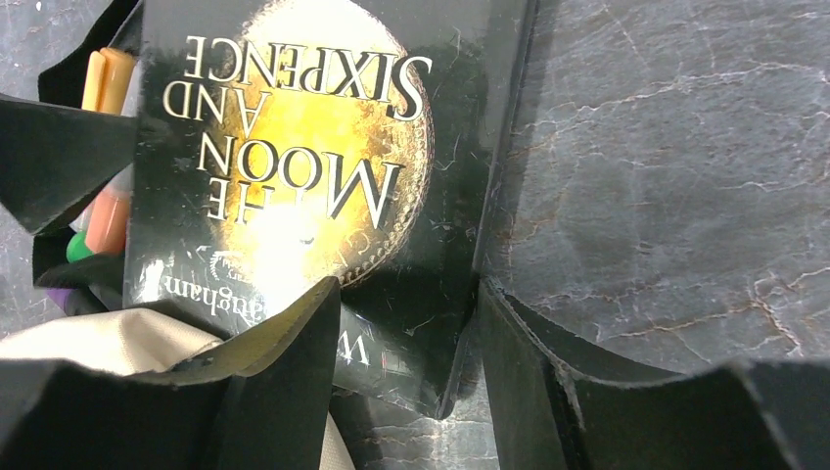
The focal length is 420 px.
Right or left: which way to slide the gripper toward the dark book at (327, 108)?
Left.
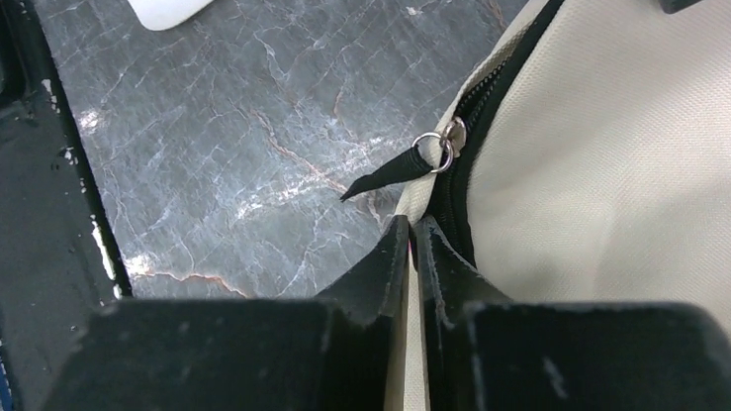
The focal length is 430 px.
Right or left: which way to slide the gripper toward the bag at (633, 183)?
Right.
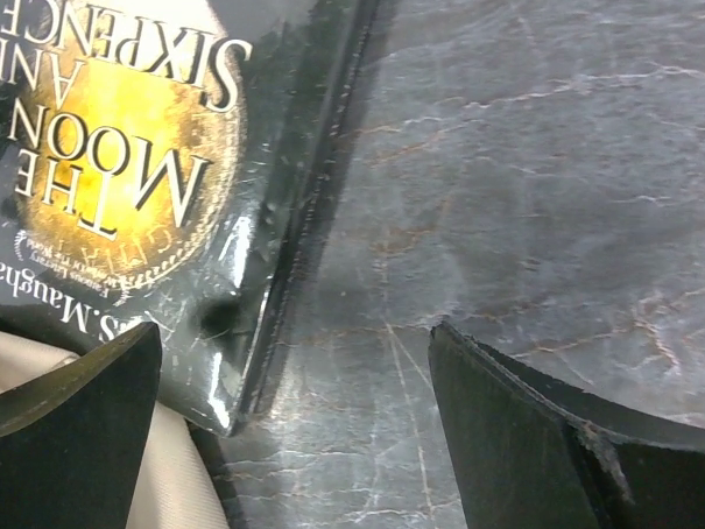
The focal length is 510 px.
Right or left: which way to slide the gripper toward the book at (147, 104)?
Left.
